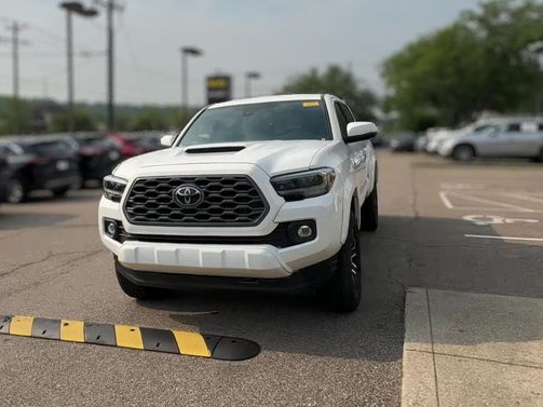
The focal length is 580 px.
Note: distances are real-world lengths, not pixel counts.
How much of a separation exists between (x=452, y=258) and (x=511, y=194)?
21.7 feet

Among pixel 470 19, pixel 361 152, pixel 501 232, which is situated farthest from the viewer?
pixel 470 19

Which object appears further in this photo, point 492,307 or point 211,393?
point 492,307

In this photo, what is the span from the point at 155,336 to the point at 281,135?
7.27 ft

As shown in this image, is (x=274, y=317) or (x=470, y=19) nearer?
(x=274, y=317)

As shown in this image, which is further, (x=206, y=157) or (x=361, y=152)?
(x=361, y=152)

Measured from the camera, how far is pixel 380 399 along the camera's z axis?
3.38 meters

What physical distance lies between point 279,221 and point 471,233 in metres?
4.76

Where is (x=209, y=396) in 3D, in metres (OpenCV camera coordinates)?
(-0.37, 1.15, 3.42)

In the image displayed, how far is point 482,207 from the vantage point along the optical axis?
10.5 meters

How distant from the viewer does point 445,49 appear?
4227 centimetres

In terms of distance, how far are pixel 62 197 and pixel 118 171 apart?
10897 millimetres

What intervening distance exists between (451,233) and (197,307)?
4337 mm

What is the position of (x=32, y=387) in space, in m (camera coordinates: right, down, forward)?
(-1.50, 1.15, 3.54)

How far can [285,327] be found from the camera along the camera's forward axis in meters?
4.49

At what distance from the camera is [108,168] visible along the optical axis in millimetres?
17386

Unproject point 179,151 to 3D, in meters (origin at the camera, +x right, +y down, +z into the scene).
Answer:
(-0.79, -0.45, 4.92)

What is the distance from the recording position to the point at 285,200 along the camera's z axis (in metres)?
4.06

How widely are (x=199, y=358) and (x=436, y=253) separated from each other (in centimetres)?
383

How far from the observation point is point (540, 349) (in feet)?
13.1

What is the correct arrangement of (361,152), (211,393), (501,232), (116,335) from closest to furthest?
(211,393) → (116,335) → (361,152) → (501,232)

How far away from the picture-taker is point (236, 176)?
160 inches

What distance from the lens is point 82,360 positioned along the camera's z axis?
3.92 metres
